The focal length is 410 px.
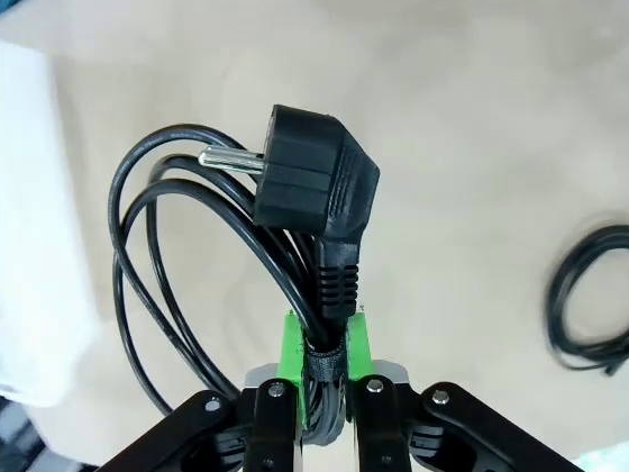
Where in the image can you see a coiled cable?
[306, 190]

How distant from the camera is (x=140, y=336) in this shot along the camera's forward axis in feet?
1.277

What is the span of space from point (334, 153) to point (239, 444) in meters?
0.083

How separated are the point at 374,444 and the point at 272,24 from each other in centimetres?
29.3

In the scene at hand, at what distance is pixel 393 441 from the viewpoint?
0.084 meters

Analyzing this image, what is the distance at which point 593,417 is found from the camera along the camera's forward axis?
37.0 cm

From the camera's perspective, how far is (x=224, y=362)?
386mm

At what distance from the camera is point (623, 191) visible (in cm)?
29.1

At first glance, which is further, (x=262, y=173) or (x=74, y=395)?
(x=74, y=395)

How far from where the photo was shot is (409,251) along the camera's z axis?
33.0 centimetres

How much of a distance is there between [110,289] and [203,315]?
4.09 inches

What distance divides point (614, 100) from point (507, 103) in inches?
4.25

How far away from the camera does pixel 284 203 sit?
11.4 cm

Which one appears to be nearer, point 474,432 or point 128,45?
point 474,432

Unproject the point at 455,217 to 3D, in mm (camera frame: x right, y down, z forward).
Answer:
(114, -15, 317)

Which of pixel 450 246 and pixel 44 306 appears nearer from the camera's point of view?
pixel 450 246

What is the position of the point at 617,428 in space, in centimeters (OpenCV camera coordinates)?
(38.4, 24.7, 37.4)

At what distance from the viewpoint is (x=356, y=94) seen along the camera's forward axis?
0.295 meters
